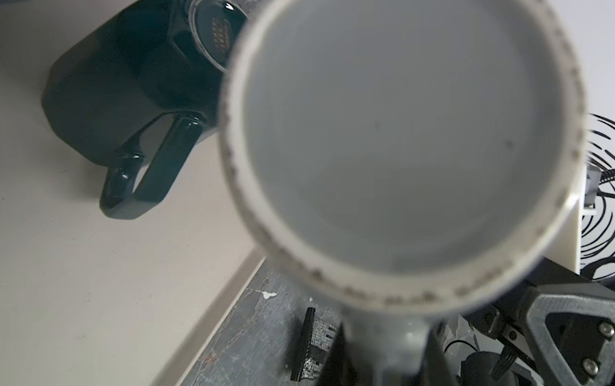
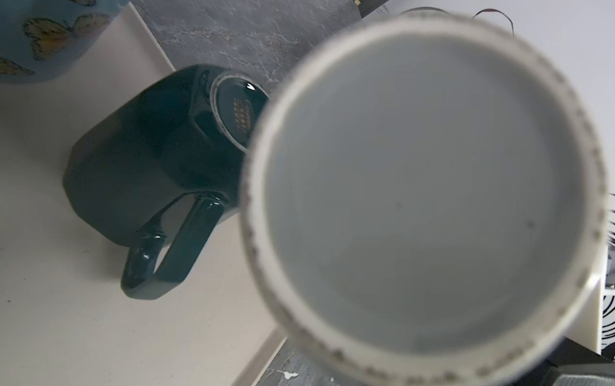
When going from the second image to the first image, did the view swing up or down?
Down.
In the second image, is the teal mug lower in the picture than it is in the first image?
Yes.
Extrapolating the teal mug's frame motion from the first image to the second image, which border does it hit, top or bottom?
Bottom.
